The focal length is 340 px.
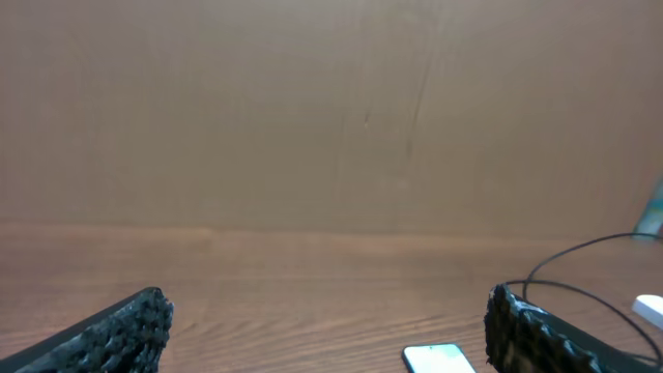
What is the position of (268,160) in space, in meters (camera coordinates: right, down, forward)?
(-0.118, -0.050, 0.625)

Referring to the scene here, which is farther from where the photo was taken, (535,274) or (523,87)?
(523,87)

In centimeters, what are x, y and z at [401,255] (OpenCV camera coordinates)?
(13.1, 13.0, 64.0)

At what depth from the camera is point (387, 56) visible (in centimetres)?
60.7

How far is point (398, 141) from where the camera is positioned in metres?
0.665

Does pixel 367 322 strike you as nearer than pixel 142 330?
No

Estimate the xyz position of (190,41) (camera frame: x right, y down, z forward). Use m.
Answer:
(-0.228, -0.233, 0.537)

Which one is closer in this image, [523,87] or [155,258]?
[155,258]

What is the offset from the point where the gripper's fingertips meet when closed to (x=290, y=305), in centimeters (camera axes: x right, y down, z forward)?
(-5.7, 13.0, 37.0)

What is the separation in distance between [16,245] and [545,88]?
984mm

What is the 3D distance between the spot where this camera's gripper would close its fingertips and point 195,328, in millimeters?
374

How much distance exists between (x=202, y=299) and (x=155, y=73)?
1.200ft

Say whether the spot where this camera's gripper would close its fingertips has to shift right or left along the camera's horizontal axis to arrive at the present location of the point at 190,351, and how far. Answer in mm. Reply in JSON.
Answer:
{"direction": "left", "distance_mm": 157}

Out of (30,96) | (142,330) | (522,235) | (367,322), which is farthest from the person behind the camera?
(522,235)

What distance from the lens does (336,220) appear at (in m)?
0.693

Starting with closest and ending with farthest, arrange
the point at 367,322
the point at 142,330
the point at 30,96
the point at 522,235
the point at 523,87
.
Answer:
the point at 142,330 → the point at 367,322 → the point at 30,96 → the point at 523,87 → the point at 522,235

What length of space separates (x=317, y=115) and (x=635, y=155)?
77.1 cm

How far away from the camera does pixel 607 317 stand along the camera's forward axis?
53.4cm

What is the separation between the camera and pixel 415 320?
1.538ft

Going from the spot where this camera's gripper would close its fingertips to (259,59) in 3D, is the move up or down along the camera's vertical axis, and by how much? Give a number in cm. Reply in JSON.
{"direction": "up", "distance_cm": 24.8}

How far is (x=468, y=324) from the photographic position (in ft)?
1.556

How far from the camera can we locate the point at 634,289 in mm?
628

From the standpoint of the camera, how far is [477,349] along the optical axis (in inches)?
16.95

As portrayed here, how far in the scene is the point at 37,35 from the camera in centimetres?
49.6

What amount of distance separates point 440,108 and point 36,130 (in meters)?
0.702

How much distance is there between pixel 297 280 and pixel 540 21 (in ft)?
2.151

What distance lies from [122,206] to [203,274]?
0.741 feet
